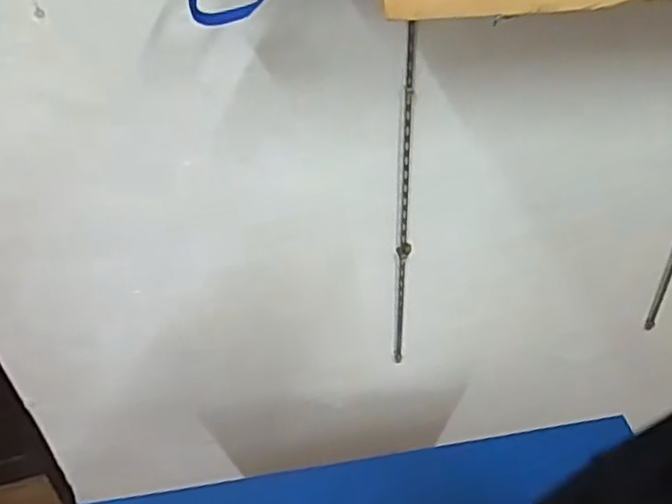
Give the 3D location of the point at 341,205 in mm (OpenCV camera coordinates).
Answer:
(9, -72, 1064)

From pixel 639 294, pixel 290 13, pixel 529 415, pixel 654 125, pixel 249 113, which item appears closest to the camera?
pixel 290 13

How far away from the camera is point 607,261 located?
4.260 ft

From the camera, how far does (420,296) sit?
1.416m

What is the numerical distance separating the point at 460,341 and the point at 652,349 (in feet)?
1.245

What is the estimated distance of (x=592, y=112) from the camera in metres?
1.154

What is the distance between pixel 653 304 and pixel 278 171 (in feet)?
2.547

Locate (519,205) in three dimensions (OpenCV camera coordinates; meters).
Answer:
(0.353, -0.089, 1.310)

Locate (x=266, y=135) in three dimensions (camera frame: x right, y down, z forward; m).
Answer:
(-0.095, -0.161, 0.957)

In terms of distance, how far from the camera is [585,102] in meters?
1.151

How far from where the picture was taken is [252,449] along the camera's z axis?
4.882ft

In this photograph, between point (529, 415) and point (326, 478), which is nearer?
point (326, 478)

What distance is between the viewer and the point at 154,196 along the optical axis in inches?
40.54

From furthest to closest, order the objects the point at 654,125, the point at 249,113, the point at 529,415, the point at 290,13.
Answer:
the point at 529,415 > the point at 654,125 > the point at 249,113 > the point at 290,13

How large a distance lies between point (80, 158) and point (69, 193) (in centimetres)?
6.8

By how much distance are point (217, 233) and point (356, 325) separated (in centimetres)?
33.2

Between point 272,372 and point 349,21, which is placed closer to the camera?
point 349,21

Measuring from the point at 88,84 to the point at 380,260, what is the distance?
1.690 ft

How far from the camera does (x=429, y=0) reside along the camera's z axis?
0.519m

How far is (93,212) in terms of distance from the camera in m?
1.047

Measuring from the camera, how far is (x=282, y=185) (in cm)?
103.5

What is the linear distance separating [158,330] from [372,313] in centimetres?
37.8

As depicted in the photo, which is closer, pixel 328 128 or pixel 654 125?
pixel 328 128
